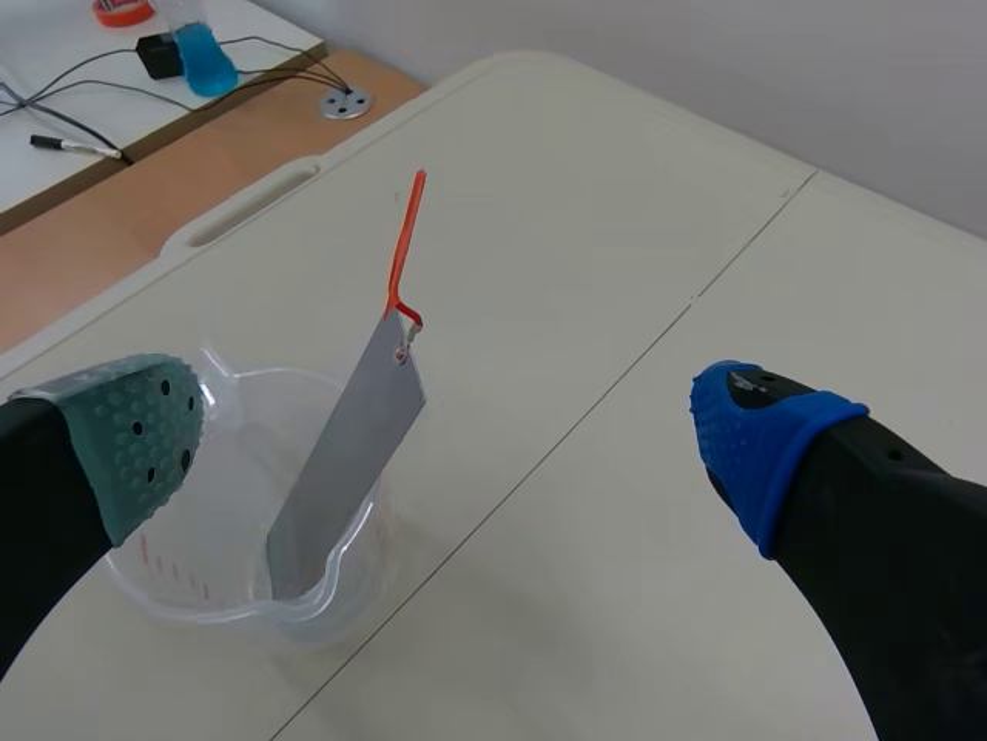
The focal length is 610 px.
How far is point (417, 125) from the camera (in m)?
0.438
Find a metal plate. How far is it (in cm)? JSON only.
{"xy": [341, 107], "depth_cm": 81.9}
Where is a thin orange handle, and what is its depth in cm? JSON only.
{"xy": [420, 184], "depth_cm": 40.0}
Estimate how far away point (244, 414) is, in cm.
23.8
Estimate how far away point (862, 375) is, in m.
0.309
